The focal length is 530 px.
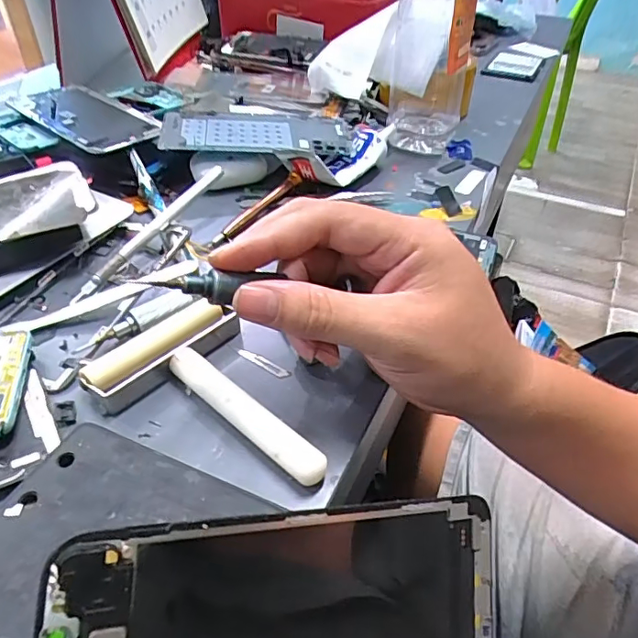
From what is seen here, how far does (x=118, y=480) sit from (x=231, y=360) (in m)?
0.090

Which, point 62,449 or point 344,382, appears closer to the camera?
point 62,449

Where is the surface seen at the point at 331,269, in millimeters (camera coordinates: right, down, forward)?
(6, -24, 256)

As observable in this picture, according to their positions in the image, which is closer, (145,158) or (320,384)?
(320,384)

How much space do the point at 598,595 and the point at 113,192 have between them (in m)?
0.483

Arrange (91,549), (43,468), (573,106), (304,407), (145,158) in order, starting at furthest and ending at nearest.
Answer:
(573,106) → (145,158) → (304,407) → (43,468) → (91,549)

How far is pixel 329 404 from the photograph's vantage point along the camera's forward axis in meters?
0.267

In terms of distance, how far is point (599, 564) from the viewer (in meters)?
0.414

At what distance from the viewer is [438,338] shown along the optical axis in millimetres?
222

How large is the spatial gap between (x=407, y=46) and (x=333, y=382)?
1.196 feet

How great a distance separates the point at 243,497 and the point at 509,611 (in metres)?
0.327

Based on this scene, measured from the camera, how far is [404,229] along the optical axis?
229 millimetres

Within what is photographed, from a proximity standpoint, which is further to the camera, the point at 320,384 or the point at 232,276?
the point at 320,384

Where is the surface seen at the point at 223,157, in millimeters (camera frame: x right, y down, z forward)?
(-74, -125, 408)

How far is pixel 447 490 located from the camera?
1.650 feet

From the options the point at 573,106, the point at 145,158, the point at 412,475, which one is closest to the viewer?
the point at 145,158

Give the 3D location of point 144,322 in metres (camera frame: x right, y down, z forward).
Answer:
(-0.096, 0.002, 0.292)

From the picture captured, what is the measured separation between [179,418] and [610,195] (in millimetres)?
2122

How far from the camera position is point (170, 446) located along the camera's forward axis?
0.247m

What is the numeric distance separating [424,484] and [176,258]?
0.330m

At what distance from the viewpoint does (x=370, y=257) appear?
9.18 inches

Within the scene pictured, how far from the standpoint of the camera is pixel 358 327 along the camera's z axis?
21.8cm

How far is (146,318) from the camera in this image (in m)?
0.292
